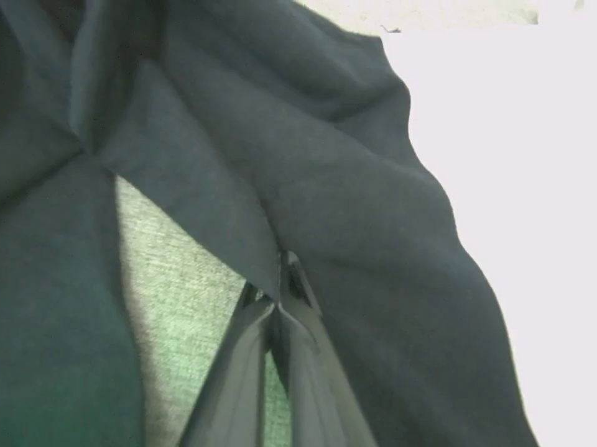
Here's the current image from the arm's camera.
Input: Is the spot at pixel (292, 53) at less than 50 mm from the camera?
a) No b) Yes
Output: a)
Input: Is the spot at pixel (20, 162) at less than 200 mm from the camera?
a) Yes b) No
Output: a)
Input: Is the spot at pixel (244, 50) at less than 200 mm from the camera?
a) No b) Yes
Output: b)
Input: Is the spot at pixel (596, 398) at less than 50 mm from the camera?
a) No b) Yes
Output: a)
